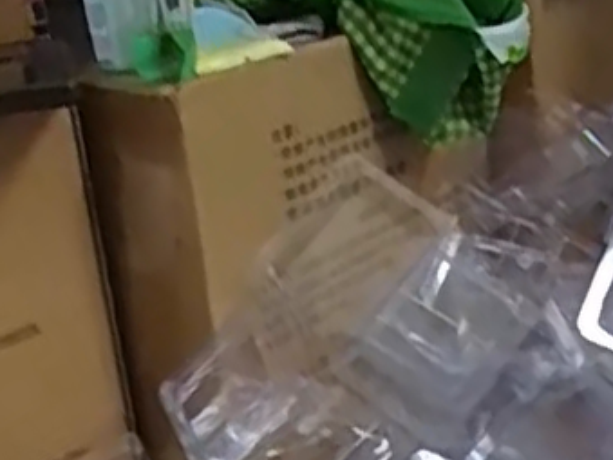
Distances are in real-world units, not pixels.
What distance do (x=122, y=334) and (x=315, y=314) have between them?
11.1 cm

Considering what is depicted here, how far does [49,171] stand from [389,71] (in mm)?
204

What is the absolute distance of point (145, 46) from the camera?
22.49 inches

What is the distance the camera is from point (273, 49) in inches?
23.51

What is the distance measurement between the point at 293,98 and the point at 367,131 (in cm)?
6.6

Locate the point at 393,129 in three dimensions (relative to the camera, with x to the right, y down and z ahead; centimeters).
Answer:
(5.2, -6.1, 67.4)

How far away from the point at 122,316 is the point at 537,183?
0.832 feet

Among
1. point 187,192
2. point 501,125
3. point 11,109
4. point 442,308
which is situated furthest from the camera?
point 501,125

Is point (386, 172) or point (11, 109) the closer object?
point (11, 109)

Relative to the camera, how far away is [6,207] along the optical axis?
55.5 centimetres

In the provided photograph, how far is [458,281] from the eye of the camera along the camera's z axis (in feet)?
2.137

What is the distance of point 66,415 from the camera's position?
591mm

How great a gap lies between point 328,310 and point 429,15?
0.178 metres

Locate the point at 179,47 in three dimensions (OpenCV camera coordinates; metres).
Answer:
(-0.063, -0.091, 0.553)

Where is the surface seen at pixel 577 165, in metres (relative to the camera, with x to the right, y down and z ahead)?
(0.159, -0.038, 0.658)

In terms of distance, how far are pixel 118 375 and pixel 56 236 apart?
89 mm

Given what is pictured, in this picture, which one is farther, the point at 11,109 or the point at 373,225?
the point at 373,225

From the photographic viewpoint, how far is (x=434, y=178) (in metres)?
0.719

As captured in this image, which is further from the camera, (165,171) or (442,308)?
(442,308)

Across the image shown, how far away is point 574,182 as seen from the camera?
667 millimetres

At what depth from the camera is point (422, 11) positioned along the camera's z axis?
24.69 inches

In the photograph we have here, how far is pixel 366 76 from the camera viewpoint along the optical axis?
2.107ft

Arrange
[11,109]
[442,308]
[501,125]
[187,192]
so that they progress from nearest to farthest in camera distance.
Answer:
[11,109] < [187,192] < [442,308] < [501,125]
